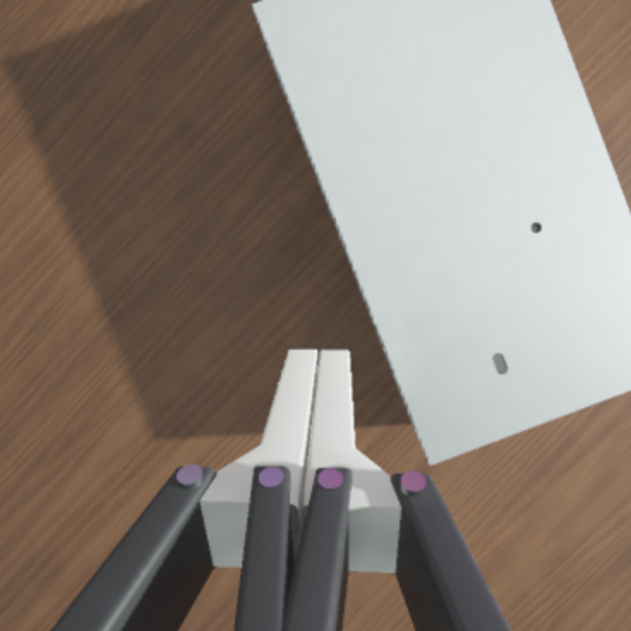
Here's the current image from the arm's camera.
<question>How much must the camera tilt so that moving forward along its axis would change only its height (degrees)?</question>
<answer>5 deg</answer>
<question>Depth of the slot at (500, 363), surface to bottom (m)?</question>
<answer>0.005 metres</answer>
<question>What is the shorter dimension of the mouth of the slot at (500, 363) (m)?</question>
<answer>0.004 metres</answer>
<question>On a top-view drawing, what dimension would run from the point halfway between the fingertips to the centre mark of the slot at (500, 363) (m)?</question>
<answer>0.059 metres</answer>
